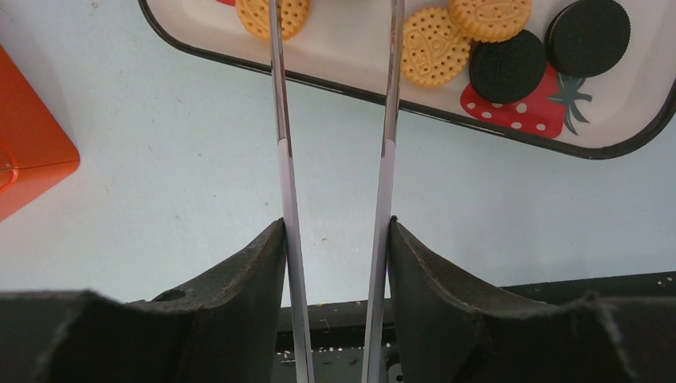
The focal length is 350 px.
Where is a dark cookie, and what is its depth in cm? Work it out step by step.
Pixel: (508, 63)
Edges: (470, 81), (545, 57)
Size in the image = √((545 − 470)² + (81 − 57)²) = 79 px
Physical size ≈ 4.7 cm
Distance from the camera = focal length × physical size ÷ size in the image = 350 × 4.7 ÷ 79 = 20.8 cm
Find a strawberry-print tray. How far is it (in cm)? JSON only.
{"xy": [592, 117], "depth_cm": 23.0}
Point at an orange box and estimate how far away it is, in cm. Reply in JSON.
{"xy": [38, 152], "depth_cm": 23.6}
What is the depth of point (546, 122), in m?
0.230
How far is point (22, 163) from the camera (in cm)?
22.3
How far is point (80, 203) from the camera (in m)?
0.277
